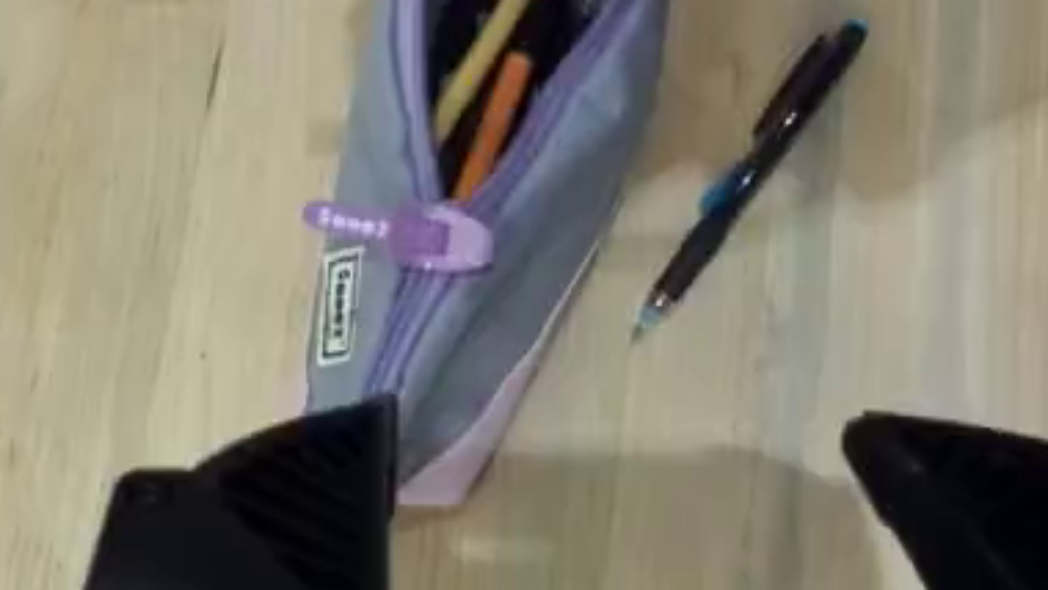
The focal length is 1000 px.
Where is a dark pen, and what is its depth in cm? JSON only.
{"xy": [825, 59], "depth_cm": 38.0}
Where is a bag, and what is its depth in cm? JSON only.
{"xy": [450, 277], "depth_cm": 29.6}
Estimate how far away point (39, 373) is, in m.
0.410
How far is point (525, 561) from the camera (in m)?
0.371
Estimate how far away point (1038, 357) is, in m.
0.359
